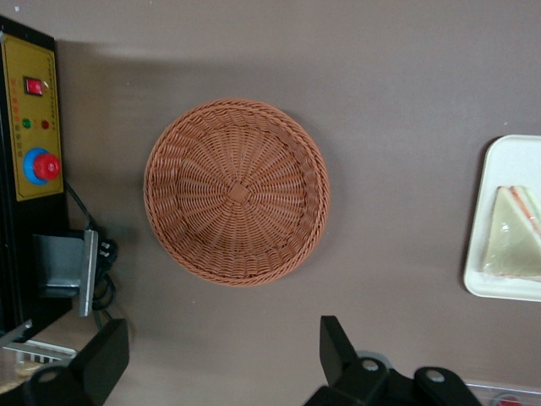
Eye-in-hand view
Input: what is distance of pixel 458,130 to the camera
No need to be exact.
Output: About 508 mm
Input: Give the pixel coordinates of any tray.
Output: 508,149
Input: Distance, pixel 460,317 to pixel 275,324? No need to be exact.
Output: About 323 mm
